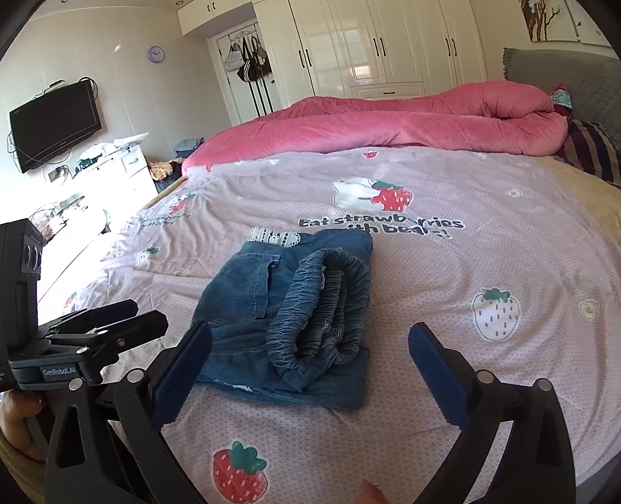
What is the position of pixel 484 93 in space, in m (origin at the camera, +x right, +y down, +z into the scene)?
(0.681, -0.627, 0.631)

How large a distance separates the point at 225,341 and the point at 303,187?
1.326 ft

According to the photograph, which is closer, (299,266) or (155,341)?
(299,266)

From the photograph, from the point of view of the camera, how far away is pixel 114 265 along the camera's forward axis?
0.447 meters

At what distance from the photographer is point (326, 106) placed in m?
1.357

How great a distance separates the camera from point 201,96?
243.6 cm

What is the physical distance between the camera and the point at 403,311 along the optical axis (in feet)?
0.720

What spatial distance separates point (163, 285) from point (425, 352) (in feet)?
1.299

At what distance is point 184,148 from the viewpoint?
82.89 inches

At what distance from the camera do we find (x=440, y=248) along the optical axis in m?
0.281

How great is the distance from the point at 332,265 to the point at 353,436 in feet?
0.459

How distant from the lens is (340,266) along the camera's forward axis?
207mm

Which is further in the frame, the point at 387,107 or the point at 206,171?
the point at 387,107

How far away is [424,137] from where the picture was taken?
589 mm

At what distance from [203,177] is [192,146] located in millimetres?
1662

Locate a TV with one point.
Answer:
[56,125]

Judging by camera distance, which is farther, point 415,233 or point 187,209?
point 187,209

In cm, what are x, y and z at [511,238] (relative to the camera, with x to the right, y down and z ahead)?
(27.2, -1.9, 25.1)
